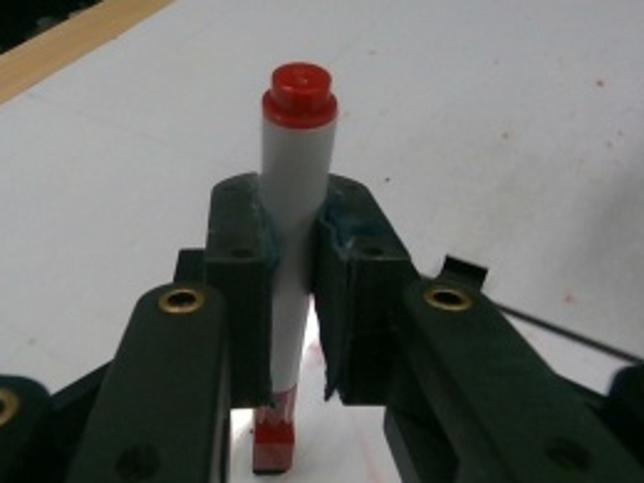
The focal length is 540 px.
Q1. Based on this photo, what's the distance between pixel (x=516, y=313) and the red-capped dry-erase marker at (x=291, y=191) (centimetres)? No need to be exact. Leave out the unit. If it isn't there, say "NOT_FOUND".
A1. 13

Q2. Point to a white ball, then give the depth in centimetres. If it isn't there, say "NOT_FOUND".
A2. NOT_FOUND

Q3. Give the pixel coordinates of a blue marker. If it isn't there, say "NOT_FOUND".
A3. NOT_FOUND

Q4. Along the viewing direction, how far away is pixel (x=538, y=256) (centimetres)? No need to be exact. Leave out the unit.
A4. 22

